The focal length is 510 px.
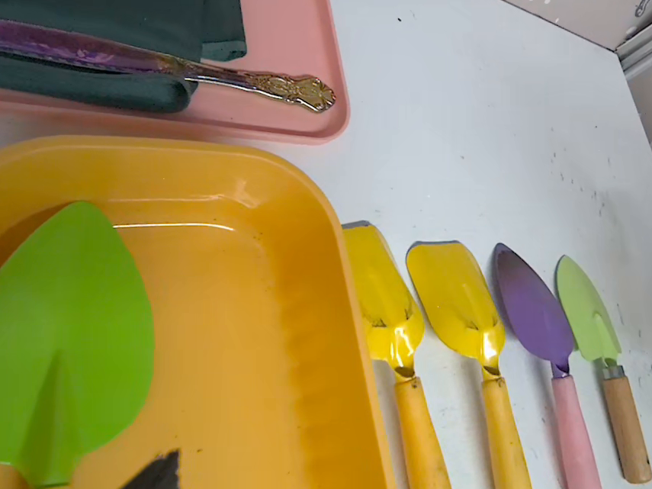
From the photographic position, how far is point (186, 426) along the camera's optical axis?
275mm

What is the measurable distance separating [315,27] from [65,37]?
167mm

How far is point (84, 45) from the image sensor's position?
30.2 cm

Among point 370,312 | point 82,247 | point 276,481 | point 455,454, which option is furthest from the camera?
point 455,454

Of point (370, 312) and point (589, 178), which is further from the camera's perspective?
point (589, 178)

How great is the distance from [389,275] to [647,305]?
0.363 meters

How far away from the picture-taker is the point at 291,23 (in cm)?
38.5

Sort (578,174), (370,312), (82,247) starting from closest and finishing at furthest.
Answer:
(82,247)
(370,312)
(578,174)

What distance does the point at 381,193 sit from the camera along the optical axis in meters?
0.383

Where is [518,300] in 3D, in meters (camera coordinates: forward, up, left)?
(0.390, -0.042, -0.153)

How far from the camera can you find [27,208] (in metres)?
0.250

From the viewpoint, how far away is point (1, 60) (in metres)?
0.283

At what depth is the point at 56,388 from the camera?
247 mm

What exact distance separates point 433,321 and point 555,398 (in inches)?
4.76

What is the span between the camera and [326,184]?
360mm

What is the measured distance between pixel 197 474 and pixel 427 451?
0.397ft

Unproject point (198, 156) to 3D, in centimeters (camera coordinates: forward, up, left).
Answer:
(25.6, 4.0, 5.6)

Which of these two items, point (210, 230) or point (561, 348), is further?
point (561, 348)

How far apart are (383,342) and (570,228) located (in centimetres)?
28.5

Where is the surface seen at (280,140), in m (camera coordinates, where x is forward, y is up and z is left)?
(0.350, 0.065, 0.027)

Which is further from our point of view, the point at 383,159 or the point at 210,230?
the point at 383,159

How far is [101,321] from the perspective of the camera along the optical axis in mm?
259
